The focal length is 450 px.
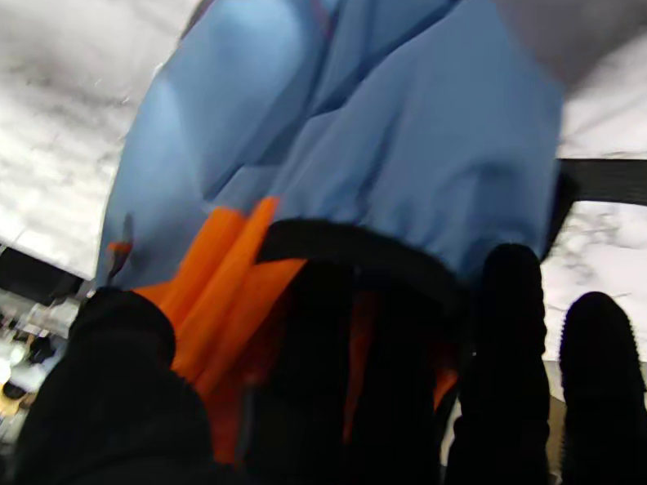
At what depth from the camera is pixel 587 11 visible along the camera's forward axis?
0.502ft

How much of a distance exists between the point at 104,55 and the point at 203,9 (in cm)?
9.5

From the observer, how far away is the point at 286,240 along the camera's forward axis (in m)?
0.12

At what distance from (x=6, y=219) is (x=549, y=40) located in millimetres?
800

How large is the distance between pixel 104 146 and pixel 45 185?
0.19 metres

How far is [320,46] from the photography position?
152 mm

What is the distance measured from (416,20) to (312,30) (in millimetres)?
34

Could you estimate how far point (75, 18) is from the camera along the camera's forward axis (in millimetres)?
266

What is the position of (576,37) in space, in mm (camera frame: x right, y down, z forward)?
(97, -78, 162)

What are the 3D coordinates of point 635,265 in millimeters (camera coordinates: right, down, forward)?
(207, 15, 270)

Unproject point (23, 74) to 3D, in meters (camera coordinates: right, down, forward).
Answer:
(-0.204, -0.115, 0.339)

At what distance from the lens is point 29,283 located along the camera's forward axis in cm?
113.2

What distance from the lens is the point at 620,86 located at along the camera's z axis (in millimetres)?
172

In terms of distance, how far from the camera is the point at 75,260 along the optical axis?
837 millimetres

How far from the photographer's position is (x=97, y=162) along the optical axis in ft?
1.40

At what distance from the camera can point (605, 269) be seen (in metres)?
0.29
